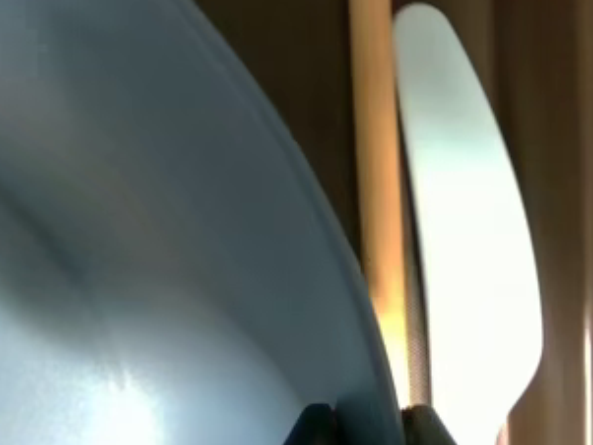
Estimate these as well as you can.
Query: From the camera's viewpoint, is pixel (x=444, y=442) closer in than pixel (x=93, y=42)? Return a boolean.
Result: True
Query: Depth estimate for pixel (x=339, y=333), please. [millimeters]
Result: About 92 millimetres.
Query: Guess how far pixel (x=572, y=254) is from the lens. [millimeters]
Result: About 122 millimetres.
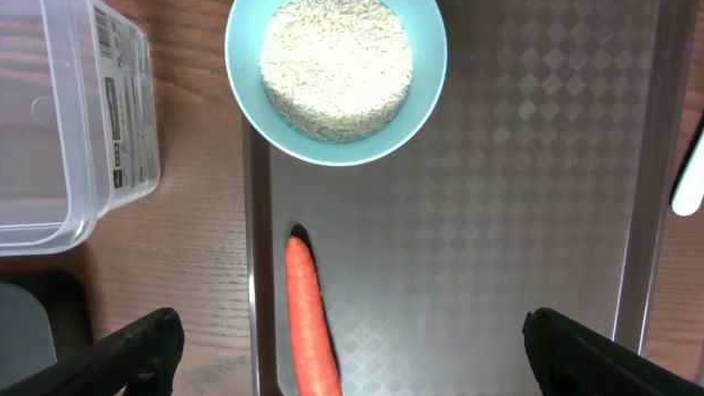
Query: Depth estimate for pixel (x=515, y=250), please. [millimeters]
Result: About 272 millimetres.
Query: Guess how far pixel (x=146, y=19) is from the lens. [millimeters]
Result: About 232 millimetres.
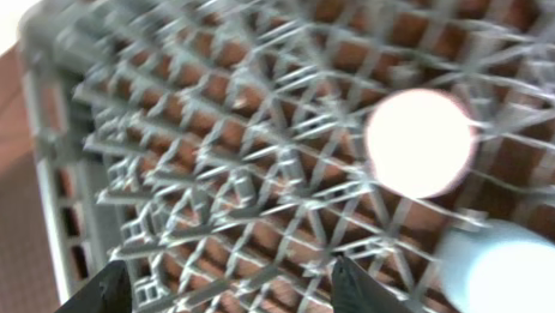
Query: Depth estimate for pixel (x=253, y=4), please. [millimeters]
Result: About 393 millimetres.
Query: Guess how far pixel (x=144, y=198) is from the lens. [millimeters]
Result: About 400 millimetres.
